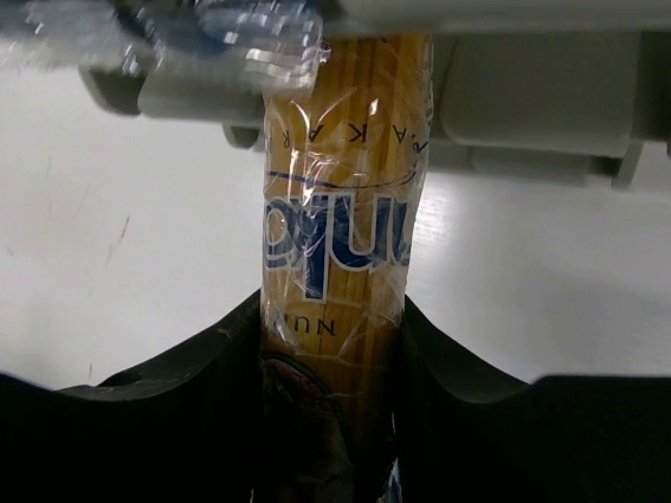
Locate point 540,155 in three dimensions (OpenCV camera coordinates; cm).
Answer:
(11.8, -5.5, 26.2)

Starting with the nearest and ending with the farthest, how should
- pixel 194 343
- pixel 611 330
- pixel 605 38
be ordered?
pixel 194 343 → pixel 605 38 → pixel 611 330

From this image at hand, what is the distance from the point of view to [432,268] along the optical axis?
0.294m

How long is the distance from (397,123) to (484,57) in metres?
0.083

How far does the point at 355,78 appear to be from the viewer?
89 mm

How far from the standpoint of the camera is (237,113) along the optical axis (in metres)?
0.208

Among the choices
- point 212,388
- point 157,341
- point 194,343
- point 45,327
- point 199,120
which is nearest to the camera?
point 212,388

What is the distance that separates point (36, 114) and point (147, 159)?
0.145m

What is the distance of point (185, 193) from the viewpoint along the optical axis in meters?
0.368

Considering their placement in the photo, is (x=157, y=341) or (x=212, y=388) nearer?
(x=212, y=388)

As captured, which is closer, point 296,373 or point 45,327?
point 296,373

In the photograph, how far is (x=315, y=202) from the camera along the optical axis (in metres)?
0.095

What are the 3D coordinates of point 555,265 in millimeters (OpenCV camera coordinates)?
(128, 8, 267)

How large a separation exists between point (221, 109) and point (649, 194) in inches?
9.04

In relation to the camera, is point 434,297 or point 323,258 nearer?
point 323,258

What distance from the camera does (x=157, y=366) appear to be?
0.086 meters

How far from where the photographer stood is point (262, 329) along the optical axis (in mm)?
111

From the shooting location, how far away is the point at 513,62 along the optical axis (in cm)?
15.1

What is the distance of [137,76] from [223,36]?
16.6cm

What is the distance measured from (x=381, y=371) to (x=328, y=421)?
0.016 metres

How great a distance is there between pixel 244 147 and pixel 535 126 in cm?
21.5

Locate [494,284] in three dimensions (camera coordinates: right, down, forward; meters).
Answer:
(0.096, 0.020, 0.280)

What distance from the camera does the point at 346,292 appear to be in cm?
9.7
